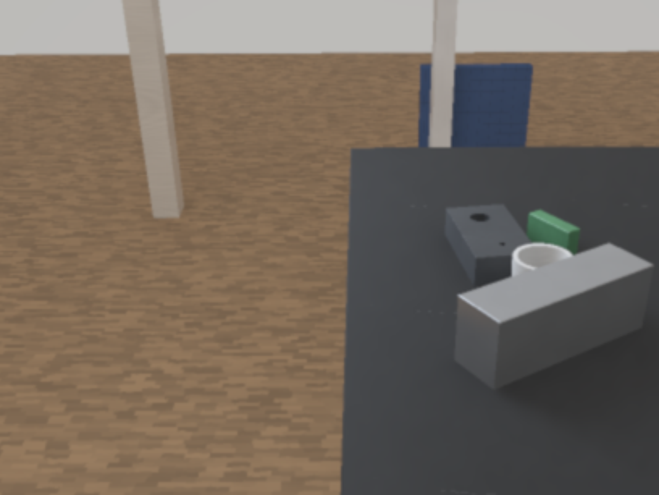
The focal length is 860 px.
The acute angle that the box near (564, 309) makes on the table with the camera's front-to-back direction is 60 deg.
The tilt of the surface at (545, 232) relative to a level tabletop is 89 deg.
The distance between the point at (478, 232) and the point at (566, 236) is 0.096m.
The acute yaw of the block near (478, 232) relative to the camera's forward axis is 6 deg.
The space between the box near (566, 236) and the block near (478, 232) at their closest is 0.020m.
